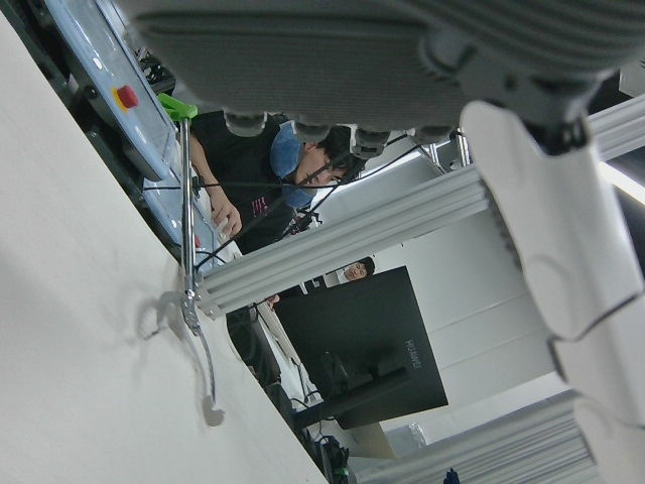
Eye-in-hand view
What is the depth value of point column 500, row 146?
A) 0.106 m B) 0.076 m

B

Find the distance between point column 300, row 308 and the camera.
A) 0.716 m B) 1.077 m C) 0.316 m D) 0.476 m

B

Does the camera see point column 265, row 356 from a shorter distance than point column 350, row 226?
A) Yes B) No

B

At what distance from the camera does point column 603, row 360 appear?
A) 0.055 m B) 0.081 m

B

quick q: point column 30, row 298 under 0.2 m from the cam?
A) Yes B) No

B

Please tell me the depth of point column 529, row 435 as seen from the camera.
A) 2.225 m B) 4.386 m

A

